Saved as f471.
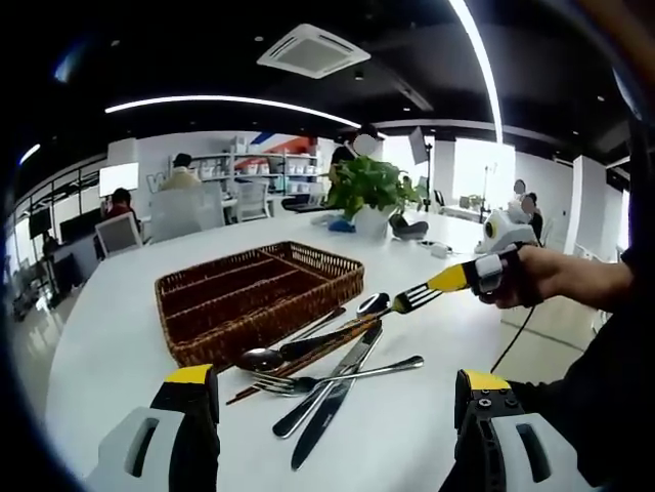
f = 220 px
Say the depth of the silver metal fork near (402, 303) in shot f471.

25.6cm

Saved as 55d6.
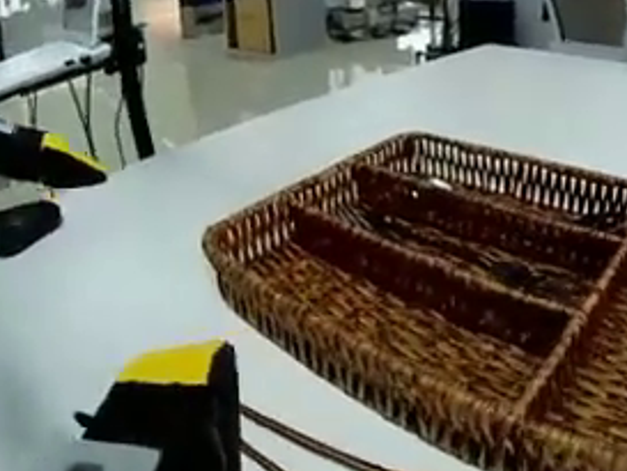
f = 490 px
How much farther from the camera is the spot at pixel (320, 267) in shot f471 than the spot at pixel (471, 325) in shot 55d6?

18.4cm

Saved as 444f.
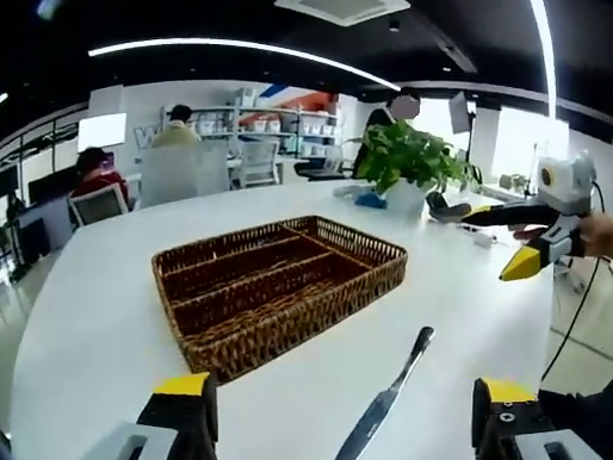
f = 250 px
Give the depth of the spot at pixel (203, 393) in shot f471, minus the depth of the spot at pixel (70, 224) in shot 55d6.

-45.5cm

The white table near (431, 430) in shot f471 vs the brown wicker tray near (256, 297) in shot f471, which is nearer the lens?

the white table

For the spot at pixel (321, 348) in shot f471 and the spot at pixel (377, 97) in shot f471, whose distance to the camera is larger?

the spot at pixel (377, 97) in shot f471

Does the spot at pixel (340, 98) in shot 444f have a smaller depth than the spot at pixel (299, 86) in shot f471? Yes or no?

no

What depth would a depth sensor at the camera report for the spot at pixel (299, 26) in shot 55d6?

465.8cm

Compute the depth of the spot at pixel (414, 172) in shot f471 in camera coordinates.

400.4cm

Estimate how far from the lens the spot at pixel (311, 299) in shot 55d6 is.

35.4cm

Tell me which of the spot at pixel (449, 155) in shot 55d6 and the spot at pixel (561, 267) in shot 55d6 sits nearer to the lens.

the spot at pixel (561, 267) in shot 55d6

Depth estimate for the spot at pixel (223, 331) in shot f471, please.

19.8cm

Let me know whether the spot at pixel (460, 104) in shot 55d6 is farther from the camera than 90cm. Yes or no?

no

